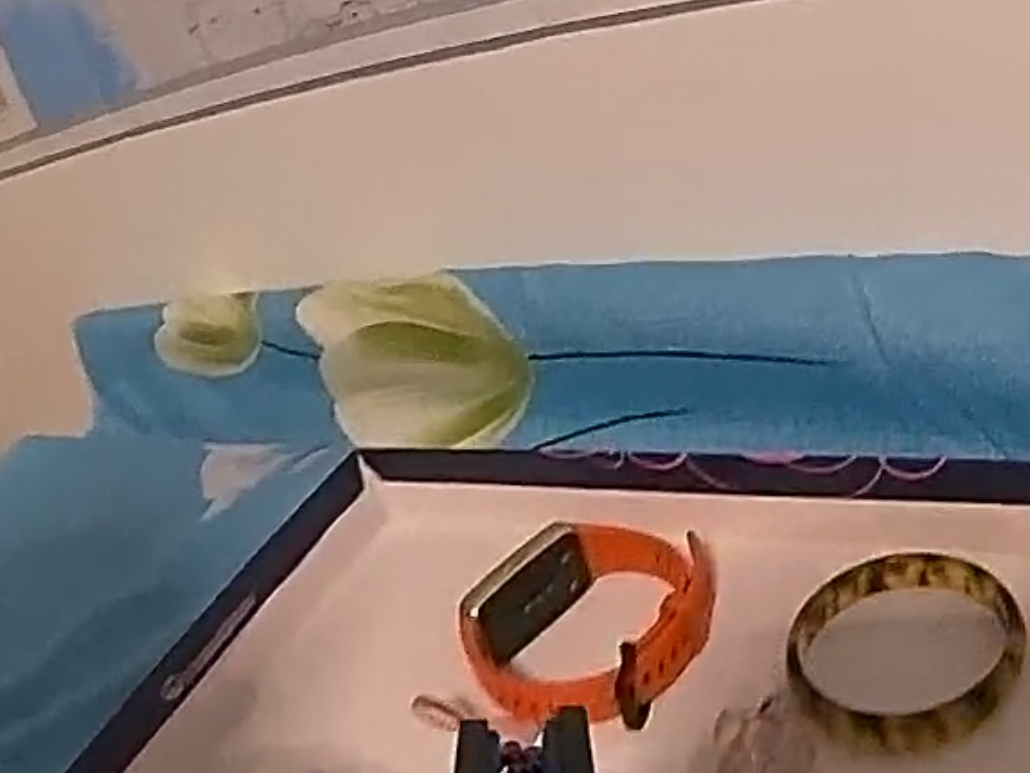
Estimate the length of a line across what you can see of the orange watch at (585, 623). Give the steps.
True size ≈ 6.9 cm
Edge pixels: (460, 614), (707, 633)
Apparent size = √((707 − 460)² + (633 − 614)²) = 248 px
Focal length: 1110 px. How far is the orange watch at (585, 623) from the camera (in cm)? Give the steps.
Distance = focal length × true size ÷ apparent size = 1110 × 6.9 ÷ 248 = 30.9 cm
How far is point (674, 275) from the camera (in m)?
0.40
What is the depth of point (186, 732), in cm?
32.2
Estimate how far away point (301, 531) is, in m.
0.37
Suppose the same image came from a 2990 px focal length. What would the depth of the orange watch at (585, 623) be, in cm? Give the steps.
Distance = focal length × true size ÷ apparent size = 2990 × 6.9 ÷ 248 = 83.2 cm
